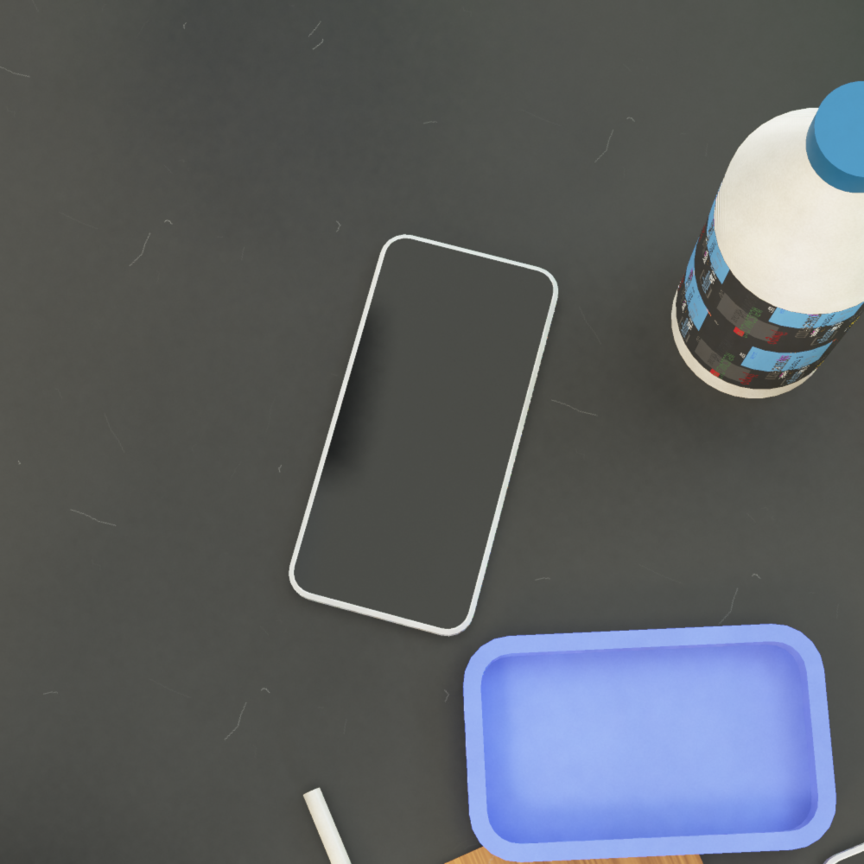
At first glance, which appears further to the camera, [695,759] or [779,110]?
[779,110]

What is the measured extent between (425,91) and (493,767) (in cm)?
27.9

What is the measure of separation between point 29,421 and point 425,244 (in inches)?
6.87

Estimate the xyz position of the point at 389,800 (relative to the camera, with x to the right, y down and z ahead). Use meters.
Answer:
(-0.016, 0.141, 0.651)

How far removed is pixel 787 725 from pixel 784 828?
3.8 centimetres

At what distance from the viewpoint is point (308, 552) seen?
0.664 metres

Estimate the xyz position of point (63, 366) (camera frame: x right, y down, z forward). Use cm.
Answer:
(-14.9, -2.6, 69.1)

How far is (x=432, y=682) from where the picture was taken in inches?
26.01

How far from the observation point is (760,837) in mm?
629

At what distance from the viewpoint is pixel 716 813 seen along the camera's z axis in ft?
2.110

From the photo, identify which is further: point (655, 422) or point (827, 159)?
point (655, 422)

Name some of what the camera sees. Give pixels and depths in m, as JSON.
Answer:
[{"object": "tray", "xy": [648, 743], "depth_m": 0.649}]

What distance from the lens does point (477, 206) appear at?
70.3cm

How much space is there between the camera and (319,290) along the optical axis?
0.696 meters

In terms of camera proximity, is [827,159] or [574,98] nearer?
[827,159]

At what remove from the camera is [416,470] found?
67.1 centimetres

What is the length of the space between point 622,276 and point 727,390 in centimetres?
6.4

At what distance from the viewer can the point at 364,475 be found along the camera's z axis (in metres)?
0.671
